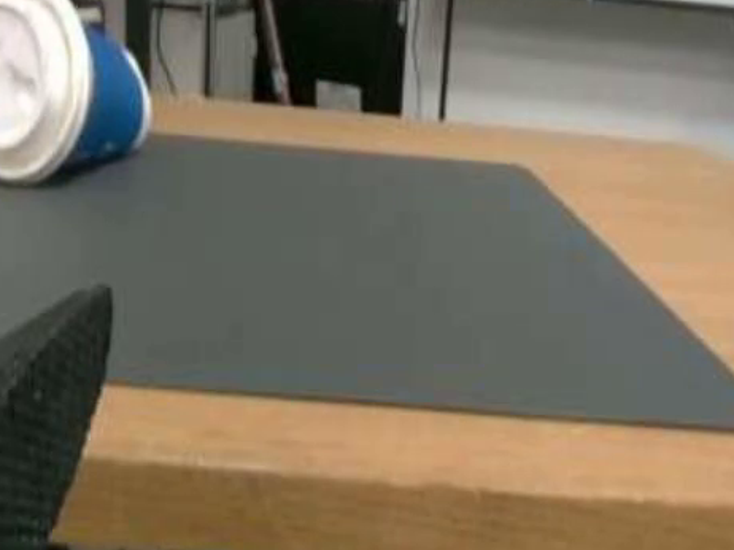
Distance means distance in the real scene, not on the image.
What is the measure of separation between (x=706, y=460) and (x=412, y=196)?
0.289 meters

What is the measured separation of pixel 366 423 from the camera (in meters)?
0.225

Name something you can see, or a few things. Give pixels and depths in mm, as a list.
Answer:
- table [485, 482]: 202 mm

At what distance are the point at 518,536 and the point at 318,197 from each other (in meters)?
0.283

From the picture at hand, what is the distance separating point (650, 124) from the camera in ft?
9.961

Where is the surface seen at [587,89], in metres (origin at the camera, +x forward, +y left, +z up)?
(3.006, -0.850, 0.536)

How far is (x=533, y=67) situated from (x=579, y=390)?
2863 mm

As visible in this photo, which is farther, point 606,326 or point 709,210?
point 709,210

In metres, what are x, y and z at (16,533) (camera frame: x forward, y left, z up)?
(0.083, 0.038, -0.021)

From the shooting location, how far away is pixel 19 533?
8.4 cm

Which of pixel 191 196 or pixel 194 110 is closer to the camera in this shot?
pixel 191 196

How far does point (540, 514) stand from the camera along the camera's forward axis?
19.9cm

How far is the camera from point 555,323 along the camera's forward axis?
306 mm

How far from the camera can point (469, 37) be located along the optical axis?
2967 millimetres

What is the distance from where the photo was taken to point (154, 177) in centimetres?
47.8

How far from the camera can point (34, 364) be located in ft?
0.287

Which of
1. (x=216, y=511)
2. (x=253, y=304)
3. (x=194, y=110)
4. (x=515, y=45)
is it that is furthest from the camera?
(x=515, y=45)

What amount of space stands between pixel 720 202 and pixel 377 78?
2202mm
